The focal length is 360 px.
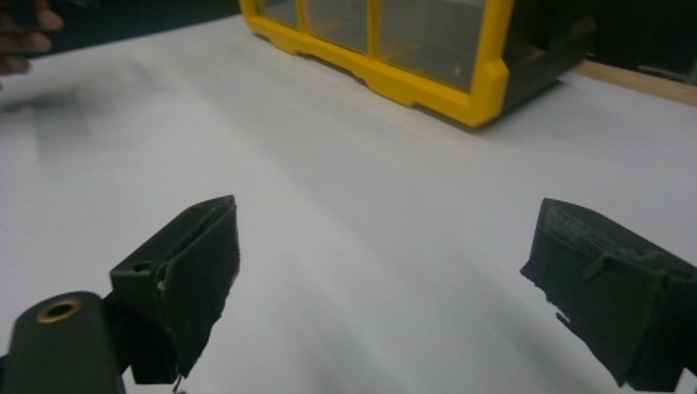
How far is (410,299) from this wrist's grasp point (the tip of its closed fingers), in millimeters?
78

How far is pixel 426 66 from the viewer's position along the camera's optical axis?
0.294m

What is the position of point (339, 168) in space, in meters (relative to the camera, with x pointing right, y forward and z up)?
(-0.006, 0.257, 0.020)

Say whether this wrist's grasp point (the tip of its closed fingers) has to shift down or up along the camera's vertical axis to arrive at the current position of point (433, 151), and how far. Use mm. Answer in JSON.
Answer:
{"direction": "up", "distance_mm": 39}

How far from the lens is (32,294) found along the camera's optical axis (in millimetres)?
192

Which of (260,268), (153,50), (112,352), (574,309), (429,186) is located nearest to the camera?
(112,352)

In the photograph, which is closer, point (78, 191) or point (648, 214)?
point (648, 214)

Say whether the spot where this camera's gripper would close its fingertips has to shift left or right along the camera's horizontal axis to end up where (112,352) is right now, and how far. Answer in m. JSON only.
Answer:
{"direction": "left", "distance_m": 0.042}

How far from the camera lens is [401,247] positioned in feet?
0.651

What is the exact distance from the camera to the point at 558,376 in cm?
14.2

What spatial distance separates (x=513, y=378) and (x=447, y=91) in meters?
0.210

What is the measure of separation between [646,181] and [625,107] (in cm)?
10.3

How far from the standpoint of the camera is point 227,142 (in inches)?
11.56

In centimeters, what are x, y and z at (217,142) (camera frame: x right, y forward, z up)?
(-10.7, 29.5, 4.5)

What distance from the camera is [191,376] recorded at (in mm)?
153

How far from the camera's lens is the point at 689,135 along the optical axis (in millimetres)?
259

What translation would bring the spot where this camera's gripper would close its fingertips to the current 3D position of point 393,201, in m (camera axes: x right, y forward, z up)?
(0.020, 0.115, 0.003)

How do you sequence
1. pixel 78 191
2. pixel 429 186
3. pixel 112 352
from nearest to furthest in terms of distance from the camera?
pixel 112 352 < pixel 429 186 < pixel 78 191

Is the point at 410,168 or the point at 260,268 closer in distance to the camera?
the point at 260,268

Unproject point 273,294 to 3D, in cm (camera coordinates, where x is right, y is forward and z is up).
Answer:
(-3.8, 18.1, -5.0)

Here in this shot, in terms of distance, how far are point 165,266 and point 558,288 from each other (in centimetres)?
8.2

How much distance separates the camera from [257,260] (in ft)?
0.651

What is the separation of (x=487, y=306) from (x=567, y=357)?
3.6cm

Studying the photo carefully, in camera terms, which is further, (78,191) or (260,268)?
(78,191)

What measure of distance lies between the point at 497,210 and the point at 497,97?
0.088 metres

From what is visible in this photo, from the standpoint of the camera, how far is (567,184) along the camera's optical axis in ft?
0.748

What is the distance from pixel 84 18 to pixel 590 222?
66.7cm
